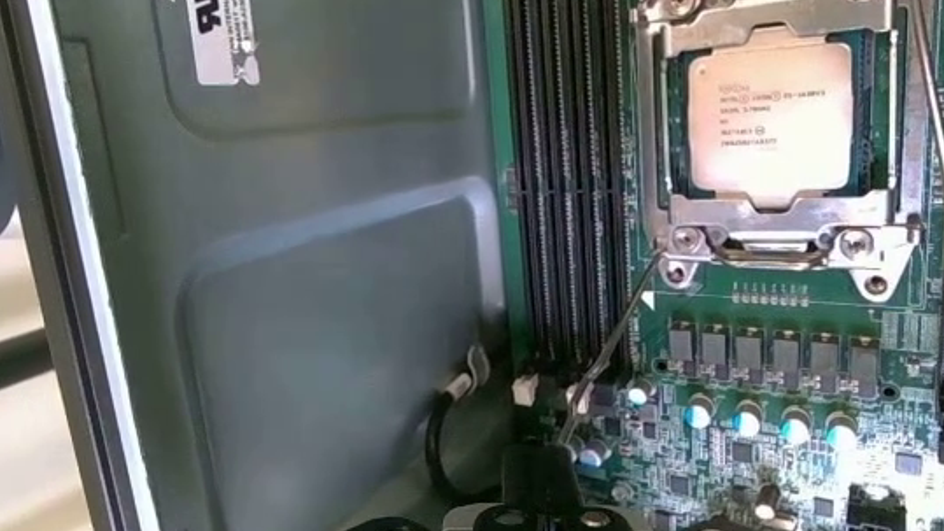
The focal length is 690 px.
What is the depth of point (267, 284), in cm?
16.4
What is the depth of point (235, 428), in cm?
15.6
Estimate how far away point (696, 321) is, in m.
0.222
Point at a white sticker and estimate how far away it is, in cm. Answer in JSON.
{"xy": [216, 2], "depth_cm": 14.6}
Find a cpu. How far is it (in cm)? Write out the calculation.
Pixel: (771, 116)
Opposite edges: (766, 207), (773, 30)
Apparent size = sqrt((773 - 766)**2 + (207 - 30)**2) = 177 px
Physical size ~ 4.8 cm
Distance from the camera = focal length * physical size / apparent size = 690 * 4.8 / 177 = 18.7 cm
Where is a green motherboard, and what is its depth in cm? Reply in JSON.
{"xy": [750, 407], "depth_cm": 21.8}
